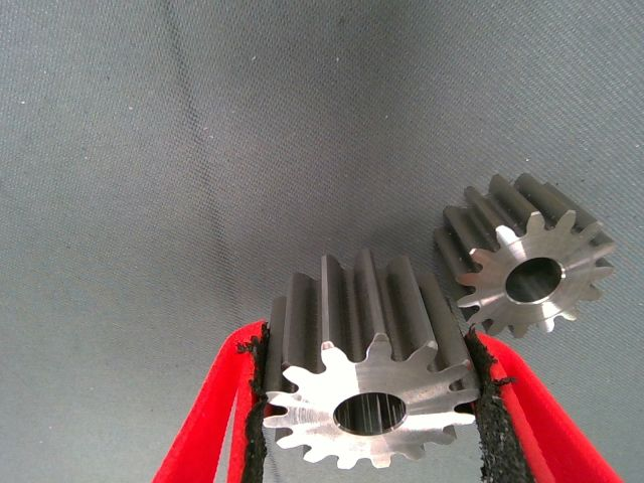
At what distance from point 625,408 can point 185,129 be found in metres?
0.219

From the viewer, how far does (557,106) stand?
0.108 m

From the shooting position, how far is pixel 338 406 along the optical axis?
0.086 meters

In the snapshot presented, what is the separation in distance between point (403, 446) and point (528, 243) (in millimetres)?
58

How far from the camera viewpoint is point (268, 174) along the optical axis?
0.376 ft

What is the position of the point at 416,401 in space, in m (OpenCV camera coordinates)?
(0.018, 0.032, 0.081)

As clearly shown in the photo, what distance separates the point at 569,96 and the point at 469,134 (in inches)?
1.10

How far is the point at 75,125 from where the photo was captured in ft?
0.346

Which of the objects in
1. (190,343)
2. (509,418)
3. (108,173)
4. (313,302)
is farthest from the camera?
(190,343)

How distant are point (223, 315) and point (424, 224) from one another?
3.03 inches

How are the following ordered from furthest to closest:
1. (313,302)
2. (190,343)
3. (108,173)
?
1. (190,343)
2. (108,173)
3. (313,302)

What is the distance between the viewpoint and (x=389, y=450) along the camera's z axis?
89mm

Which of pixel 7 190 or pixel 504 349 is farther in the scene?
pixel 7 190

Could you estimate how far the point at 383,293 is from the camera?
9.1 cm

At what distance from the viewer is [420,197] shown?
0.395 ft

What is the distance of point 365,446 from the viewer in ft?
0.289

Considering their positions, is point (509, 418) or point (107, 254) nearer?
point (509, 418)

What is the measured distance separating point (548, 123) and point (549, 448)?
8.6cm

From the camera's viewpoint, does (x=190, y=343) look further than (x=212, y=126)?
Yes

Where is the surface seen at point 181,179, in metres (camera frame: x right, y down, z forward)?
(-0.043, -0.020, 0.114)

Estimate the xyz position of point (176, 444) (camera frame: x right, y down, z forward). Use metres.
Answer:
(-0.024, 0.031, 0.061)

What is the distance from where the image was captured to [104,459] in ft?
0.610

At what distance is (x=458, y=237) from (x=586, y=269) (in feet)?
0.112
